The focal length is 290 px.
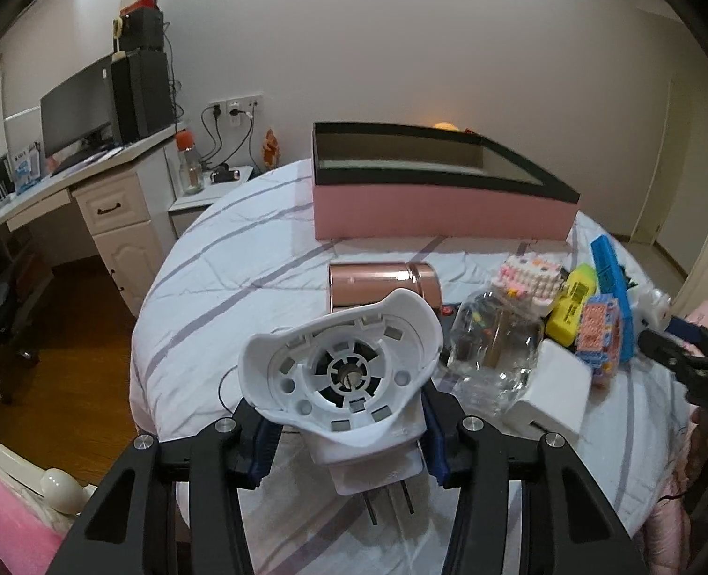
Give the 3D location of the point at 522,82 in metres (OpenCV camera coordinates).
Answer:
(0.936, -1.133, 1.081)

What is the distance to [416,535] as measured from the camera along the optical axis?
7.8cm

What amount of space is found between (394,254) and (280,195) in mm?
154

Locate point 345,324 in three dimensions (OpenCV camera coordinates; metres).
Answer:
(-0.003, 0.012, 0.089)

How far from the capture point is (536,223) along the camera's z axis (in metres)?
0.247

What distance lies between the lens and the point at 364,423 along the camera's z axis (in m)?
0.077

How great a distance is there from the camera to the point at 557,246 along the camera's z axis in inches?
9.91

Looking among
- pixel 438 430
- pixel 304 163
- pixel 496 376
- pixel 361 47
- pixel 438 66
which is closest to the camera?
pixel 438 430

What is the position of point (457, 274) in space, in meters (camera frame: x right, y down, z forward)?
(0.075, -0.010, 0.202)

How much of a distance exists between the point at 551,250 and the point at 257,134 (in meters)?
1.284

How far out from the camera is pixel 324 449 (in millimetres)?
74

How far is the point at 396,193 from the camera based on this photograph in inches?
8.46

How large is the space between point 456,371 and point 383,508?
0.221 feet

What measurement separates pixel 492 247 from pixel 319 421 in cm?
22.2

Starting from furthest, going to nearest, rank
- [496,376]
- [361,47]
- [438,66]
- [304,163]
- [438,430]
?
[438,66], [361,47], [304,163], [496,376], [438,430]

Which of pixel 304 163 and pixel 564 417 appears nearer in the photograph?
pixel 564 417

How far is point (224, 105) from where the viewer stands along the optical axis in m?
1.002

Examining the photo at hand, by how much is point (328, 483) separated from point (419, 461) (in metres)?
0.041

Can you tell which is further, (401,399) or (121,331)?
(121,331)

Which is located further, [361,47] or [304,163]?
[361,47]

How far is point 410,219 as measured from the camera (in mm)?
231

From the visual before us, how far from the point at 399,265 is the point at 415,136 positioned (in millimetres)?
348

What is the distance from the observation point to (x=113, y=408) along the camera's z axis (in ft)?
2.322
